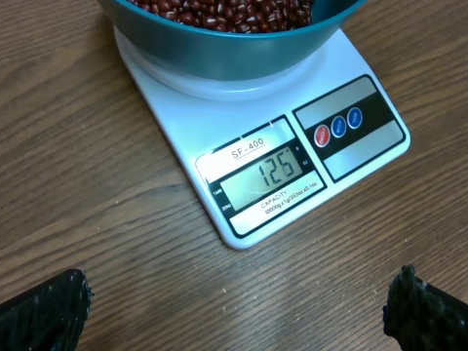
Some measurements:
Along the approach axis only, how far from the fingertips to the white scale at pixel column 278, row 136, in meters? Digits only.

0.13

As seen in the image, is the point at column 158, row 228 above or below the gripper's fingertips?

above

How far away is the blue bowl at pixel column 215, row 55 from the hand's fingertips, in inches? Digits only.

4

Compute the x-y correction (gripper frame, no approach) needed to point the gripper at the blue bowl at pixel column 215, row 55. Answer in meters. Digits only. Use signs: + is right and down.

(-0.01, -0.06)

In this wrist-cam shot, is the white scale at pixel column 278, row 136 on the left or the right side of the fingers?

right

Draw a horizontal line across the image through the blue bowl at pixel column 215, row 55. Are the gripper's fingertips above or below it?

below

